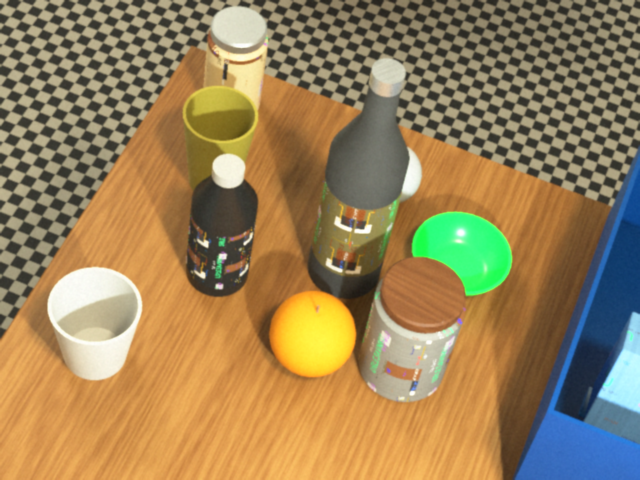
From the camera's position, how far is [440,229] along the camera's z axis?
5.240 ft

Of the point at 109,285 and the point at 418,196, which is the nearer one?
the point at 109,285

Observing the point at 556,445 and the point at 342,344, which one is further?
the point at 342,344

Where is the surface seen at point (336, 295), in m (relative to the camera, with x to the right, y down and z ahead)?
(0.017, 0.056, 1.548)

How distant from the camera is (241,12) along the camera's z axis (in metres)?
1.601

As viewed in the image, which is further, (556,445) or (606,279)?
(606,279)

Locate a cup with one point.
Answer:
(94,319)

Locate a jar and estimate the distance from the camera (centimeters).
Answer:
(412,328), 138.4 centimeters

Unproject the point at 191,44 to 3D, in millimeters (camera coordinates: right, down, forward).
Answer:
(-247, -375, 2922)

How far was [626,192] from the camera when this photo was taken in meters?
1.455

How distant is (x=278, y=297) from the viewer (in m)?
1.542

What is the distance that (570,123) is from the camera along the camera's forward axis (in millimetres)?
2918

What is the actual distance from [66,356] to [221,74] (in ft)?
1.180

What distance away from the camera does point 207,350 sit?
1.495 meters

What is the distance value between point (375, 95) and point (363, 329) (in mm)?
289

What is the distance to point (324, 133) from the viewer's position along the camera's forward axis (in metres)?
1.679

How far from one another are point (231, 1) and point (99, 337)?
162.1cm

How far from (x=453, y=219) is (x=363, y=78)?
135.8 cm

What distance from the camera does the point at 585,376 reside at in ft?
5.007
